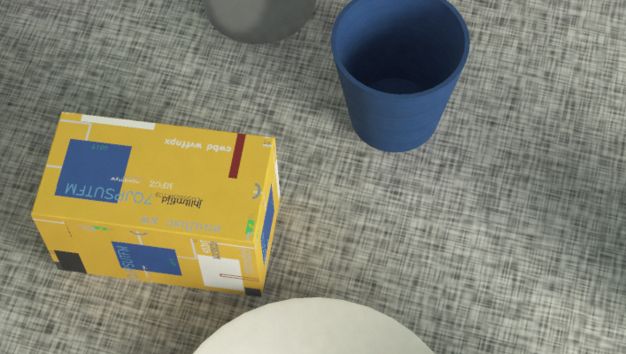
[INFO] the surface at (113,265) distance from lens (cm): 73.0
[INFO] depth at the cup located at (398,61) (cm): 79.8
[INFO] the box located at (159,203) z-depth (cm): 68.4
